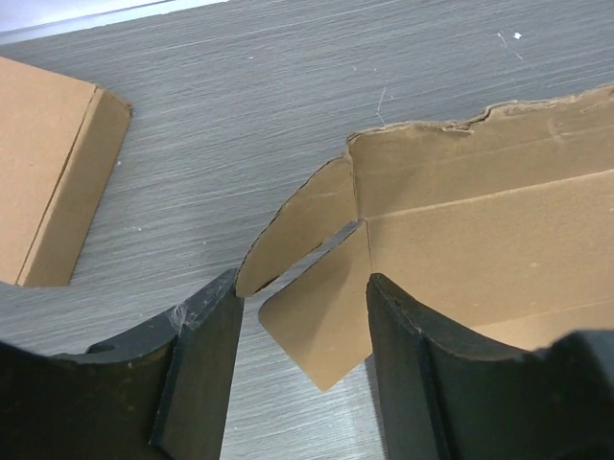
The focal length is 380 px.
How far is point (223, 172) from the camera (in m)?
0.375
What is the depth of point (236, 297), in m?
0.136
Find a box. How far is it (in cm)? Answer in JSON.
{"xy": [64, 125], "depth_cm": 31.8}
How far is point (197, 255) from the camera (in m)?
0.364
